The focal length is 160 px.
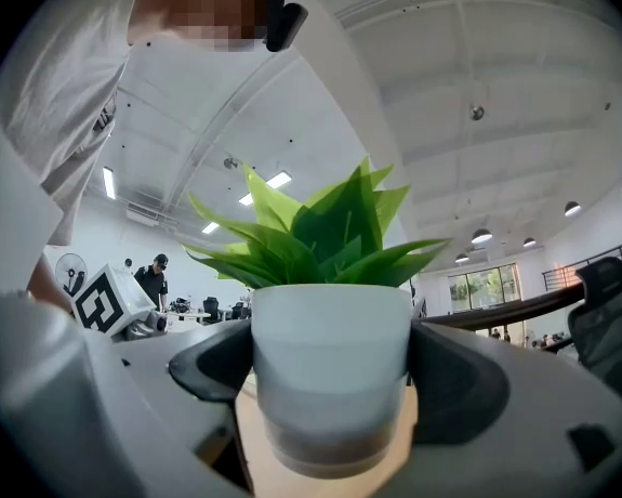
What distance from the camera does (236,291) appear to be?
5873mm

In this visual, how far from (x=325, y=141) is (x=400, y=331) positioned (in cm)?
310.4

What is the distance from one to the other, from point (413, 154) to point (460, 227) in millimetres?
3742

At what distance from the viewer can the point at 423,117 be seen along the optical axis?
177.3 cm

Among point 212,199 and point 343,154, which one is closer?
point 343,154

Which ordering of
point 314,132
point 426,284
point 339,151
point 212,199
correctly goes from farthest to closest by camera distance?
point 426,284 → point 212,199 → point 339,151 → point 314,132

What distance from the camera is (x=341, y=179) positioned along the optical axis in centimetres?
345.3

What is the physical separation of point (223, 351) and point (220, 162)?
381.1 centimetres

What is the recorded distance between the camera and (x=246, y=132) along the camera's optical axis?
227.9 centimetres

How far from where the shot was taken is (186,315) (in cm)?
286.6

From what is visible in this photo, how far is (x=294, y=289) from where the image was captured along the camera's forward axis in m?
0.080

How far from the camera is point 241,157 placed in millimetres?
2820

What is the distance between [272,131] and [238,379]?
3.058 metres

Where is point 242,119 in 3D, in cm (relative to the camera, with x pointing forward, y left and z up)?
(202.4, 109.0, 194.7)

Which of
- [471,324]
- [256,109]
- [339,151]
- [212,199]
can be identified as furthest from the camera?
[212,199]

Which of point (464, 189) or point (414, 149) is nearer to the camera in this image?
point (414, 149)

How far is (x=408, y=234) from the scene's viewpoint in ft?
8.343

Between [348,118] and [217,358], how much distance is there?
3.833 feet

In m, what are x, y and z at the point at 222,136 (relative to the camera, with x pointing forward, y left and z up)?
(2.277, 1.538, 1.855)

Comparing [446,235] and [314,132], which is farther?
[446,235]

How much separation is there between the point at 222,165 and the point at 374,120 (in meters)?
3.240

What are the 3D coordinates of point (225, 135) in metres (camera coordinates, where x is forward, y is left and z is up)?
(2.268, 1.475, 1.862)

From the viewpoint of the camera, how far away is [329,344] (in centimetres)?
7.3
